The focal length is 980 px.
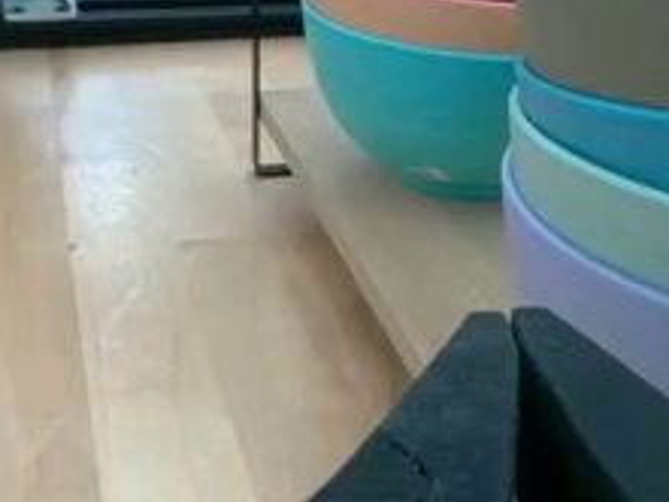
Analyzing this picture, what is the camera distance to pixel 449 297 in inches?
13.64

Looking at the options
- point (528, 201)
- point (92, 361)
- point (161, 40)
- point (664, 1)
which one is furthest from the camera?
point (161, 40)

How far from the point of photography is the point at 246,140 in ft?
1.875

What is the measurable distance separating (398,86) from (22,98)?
343 millimetres

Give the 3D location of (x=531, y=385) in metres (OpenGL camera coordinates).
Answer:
(0.018, -0.012, -0.087)

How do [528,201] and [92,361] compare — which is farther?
[92,361]

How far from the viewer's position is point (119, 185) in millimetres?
513

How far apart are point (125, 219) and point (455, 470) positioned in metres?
0.430

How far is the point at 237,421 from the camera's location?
352 mm

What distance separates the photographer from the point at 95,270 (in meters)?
0.439

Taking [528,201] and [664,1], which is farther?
[528,201]

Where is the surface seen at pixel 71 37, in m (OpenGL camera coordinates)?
(-0.188, 0.154, -0.710)

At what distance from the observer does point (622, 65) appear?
186 millimetres

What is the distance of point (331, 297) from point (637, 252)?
0.232 m

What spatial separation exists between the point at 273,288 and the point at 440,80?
129mm

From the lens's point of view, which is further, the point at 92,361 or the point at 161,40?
the point at 161,40

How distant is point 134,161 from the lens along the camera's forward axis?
21.29 inches

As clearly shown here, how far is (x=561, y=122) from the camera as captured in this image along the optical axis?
207 millimetres

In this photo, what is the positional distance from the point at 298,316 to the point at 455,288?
83 mm

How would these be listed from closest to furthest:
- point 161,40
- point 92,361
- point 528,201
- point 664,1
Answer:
point 664,1
point 528,201
point 92,361
point 161,40

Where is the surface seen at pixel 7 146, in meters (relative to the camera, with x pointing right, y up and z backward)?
(-0.180, 0.059, -0.555)

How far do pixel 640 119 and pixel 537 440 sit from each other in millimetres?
117

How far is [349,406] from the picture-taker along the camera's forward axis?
0.360 m
